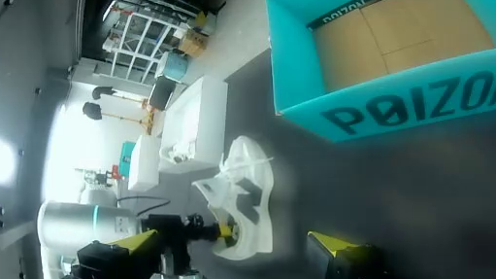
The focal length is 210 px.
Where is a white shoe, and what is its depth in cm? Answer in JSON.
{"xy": [238, 192], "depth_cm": 43.1}
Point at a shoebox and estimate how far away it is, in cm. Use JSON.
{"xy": [193, 44], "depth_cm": 286.6}
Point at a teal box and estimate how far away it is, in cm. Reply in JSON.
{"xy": [372, 112], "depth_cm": 20.8}
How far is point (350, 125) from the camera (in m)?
0.257
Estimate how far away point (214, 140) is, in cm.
62.7
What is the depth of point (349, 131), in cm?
27.9
